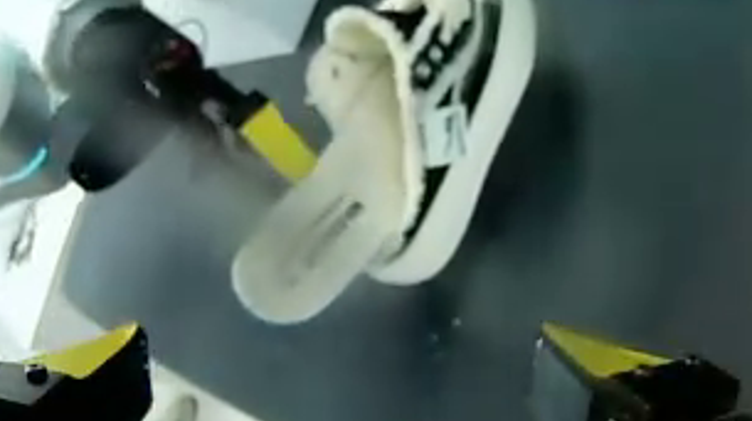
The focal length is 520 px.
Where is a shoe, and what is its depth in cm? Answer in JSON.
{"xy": [408, 129], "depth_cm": 29.6}
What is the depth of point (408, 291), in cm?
34.0
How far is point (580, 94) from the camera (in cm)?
32.2
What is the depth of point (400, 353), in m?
0.322
